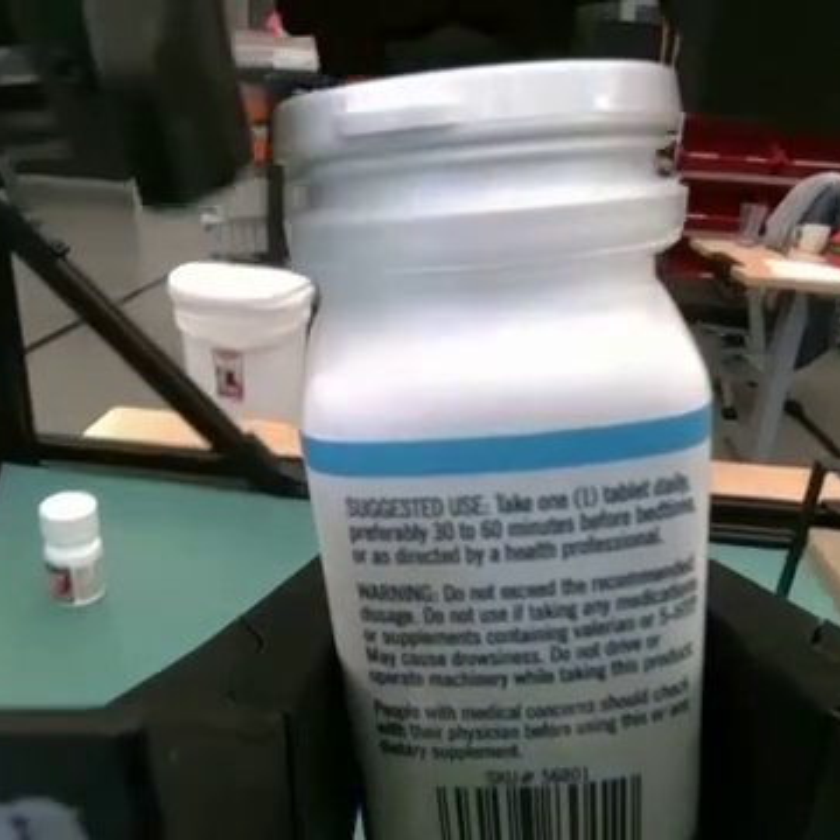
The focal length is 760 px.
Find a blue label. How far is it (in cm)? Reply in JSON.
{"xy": [579, 446], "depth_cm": 6.2}
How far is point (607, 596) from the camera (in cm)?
6.6
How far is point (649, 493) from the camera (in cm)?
6.5
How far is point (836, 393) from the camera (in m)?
3.359
